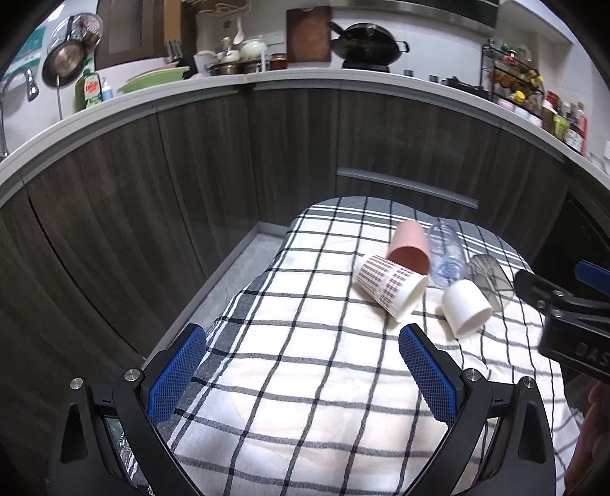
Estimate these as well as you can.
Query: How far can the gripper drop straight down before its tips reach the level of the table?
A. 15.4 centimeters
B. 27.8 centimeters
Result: A.
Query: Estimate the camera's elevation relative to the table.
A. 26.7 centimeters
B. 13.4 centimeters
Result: A.
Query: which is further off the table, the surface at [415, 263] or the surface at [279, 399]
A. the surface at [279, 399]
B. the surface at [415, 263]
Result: B.
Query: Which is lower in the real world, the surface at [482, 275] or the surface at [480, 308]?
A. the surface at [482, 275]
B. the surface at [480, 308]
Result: A.
